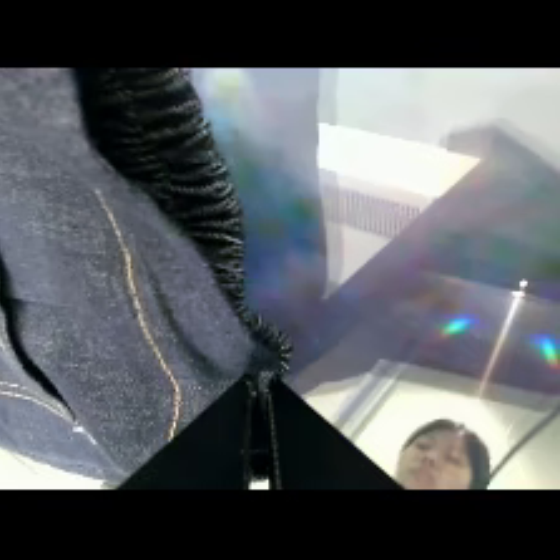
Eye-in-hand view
What distance separates the surface at (156, 460) from the camera?
A. 109 millimeters B. 31 millimeters C. 58 millimeters
=> A. 109 millimeters
Roughly how far is the surface at (335, 448) from the surface at (156, 460) in the actual scene?
A. 36 millimeters B. 20 millimeters
=> A. 36 millimeters
From where this photo was taken, how far away is the surface at (317, 418)?
A. 135 millimeters B. 276 millimeters C. 193 millimeters
=> A. 135 millimeters
Identify the one closer to the camera: the surface at (239, 428) or the surface at (187, 470).
A. the surface at (239, 428) B. the surface at (187, 470)
=> B. the surface at (187, 470)
Compute the depth of the surface at (322, 453) in camera coordinates.
A. 115 millimeters B. 222 millimeters
=> A. 115 millimeters
Camera distance of the surface at (219, 463)?
A. 109 millimeters B. 173 millimeters C. 274 millimeters D. 433 millimeters
=> A. 109 millimeters
does the camera sit more than 300 millimeters from the surface at (335, 448)
A. Yes B. No
=> B. No
